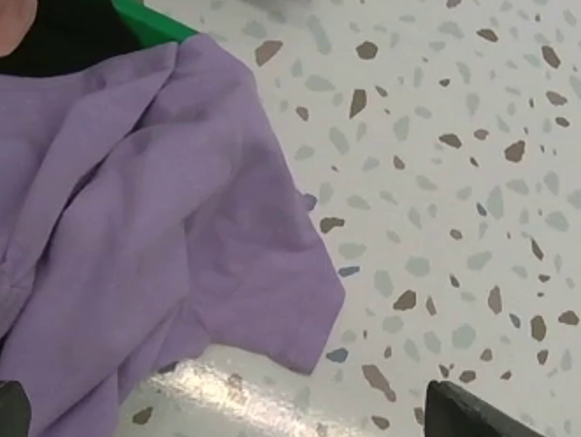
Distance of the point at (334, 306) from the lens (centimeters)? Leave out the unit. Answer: 43.9
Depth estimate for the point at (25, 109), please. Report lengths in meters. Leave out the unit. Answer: 0.376
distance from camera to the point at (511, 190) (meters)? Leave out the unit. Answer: 0.532
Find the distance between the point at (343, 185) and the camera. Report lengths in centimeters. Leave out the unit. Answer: 47.8
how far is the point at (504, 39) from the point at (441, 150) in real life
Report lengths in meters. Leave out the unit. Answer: 0.127
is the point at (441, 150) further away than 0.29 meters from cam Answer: Yes.
